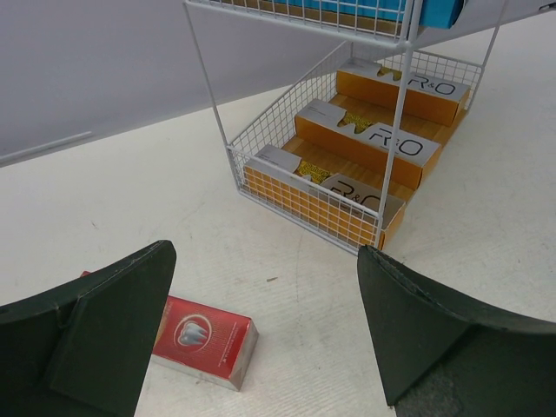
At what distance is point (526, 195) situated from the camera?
0.404 m

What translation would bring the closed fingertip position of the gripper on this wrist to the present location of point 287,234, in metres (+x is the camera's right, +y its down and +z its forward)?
(0.019, 0.010, 0.257)

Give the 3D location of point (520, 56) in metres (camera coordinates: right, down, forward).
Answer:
(0.422, -0.268, 0.582)

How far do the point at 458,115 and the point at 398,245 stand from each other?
0.773ft

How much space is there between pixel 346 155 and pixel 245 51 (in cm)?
28.5

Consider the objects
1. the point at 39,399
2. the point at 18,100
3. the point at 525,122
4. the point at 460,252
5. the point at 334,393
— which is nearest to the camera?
the point at 39,399

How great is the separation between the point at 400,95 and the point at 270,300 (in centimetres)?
23.5

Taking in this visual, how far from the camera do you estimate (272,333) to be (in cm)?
33.6

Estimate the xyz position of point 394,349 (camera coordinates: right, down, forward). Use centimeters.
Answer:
(3.7, 4.2, 10.5)

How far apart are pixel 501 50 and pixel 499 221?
39.4 centimetres

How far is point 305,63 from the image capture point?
2.096 ft

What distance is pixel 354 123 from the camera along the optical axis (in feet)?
1.437

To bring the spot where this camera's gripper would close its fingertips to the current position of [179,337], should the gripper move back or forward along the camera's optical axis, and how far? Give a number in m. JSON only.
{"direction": "forward", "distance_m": 0.154}

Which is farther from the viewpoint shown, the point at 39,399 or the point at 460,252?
the point at 460,252

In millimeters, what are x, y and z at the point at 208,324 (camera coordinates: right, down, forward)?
(-60, 101, 307)

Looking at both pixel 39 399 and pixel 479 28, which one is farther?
pixel 479 28

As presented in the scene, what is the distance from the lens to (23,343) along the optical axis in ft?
0.198

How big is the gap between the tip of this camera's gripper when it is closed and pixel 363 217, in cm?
20.7

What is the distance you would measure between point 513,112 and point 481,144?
0.308ft

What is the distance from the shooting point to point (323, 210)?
368 millimetres

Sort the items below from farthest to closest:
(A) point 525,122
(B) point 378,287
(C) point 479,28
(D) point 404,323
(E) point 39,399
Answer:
1. (C) point 479,28
2. (A) point 525,122
3. (B) point 378,287
4. (D) point 404,323
5. (E) point 39,399

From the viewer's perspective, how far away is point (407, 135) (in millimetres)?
410

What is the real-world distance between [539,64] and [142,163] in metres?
0.666

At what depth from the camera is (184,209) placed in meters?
0.450

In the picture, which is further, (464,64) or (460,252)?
(464,64)

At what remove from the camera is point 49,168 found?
1.756 ft

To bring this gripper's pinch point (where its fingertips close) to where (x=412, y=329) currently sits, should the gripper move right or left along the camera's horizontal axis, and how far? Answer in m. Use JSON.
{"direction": "right", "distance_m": 0.042}
